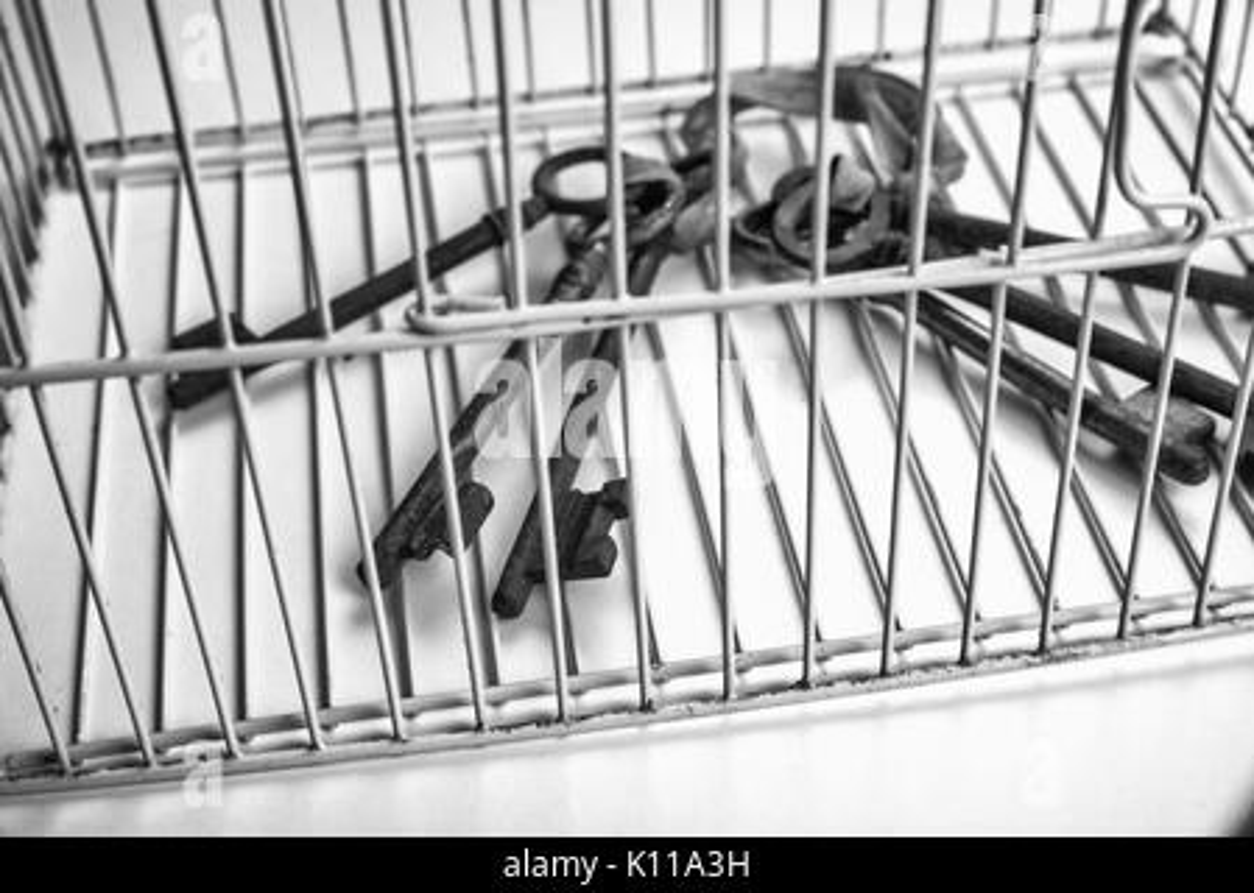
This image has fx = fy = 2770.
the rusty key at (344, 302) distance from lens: 56.0 centimeters
